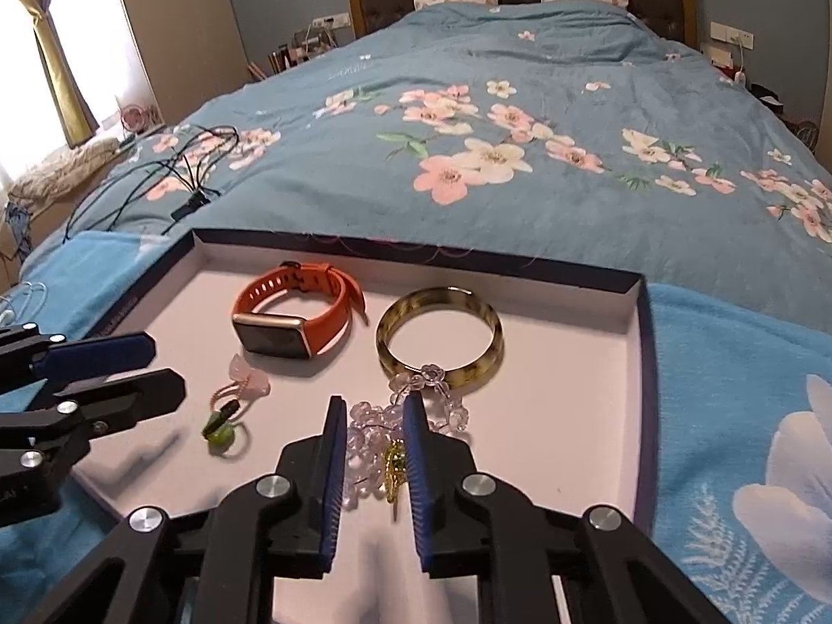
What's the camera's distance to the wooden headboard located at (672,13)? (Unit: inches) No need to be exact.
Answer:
The wooden headboard located at (672,13) sits about 44 in away.
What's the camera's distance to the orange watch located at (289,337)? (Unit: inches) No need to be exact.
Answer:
The orange watch located at (289,337) sits about 8 in away.
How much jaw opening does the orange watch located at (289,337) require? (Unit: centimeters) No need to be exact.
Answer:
7 cm
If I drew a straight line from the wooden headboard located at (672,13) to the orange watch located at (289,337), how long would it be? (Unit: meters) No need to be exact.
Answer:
About 2.12 m, straight-line.
